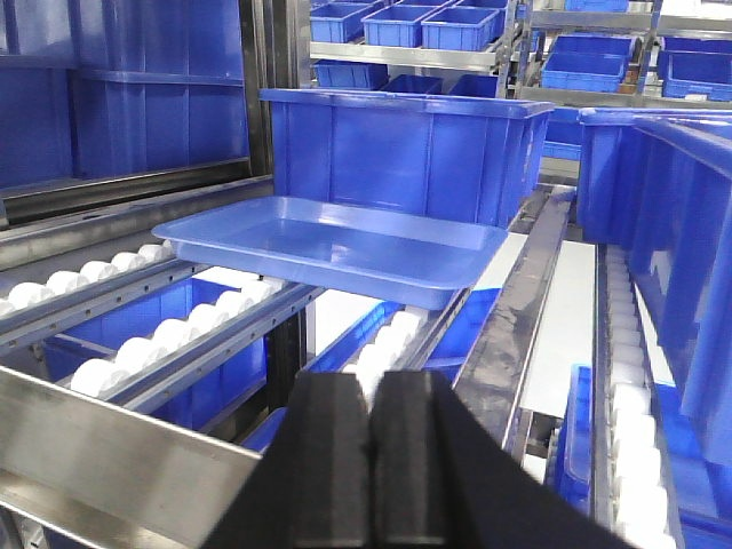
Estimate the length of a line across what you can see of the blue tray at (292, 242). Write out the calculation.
Real span ≈ 33.2 cm
Opposite edges: (167, 223), (482, 271)
Span in the image = √((482 − 167)² + (271 − 223)²) = 319 px
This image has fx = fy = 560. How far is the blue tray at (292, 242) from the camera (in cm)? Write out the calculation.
Depth = focal length × real span ÷ span in the image = 560 × 33.2 ÷ 319 = 58.3 cm
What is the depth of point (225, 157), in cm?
103.4
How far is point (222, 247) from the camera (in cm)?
55.2
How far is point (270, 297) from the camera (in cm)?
54.3
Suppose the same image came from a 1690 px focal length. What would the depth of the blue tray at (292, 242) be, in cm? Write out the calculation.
Depth = focal length × real span ÷ span in the image = 1690 × 33.2 ÷ 319 = 175.9 cm
